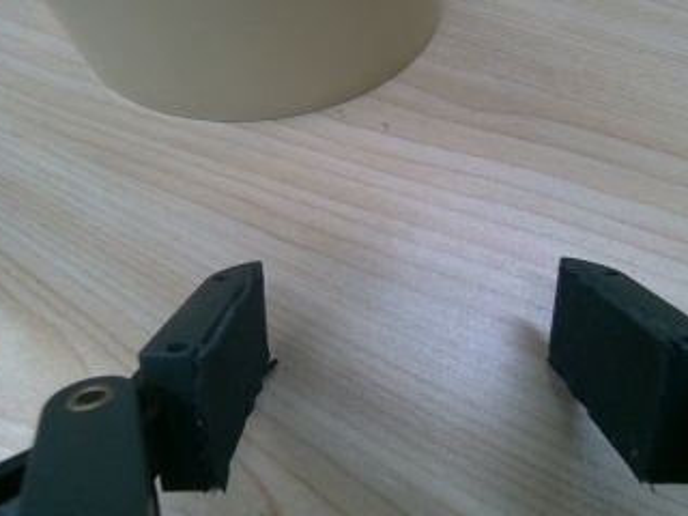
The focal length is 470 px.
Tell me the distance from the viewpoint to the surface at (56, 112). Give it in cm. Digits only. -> 15
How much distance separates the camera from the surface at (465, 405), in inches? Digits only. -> 4
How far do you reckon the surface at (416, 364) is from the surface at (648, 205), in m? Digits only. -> 0.08
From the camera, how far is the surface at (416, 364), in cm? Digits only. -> 11
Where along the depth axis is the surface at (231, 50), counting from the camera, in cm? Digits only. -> 12
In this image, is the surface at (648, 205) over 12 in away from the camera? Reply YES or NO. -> NO.
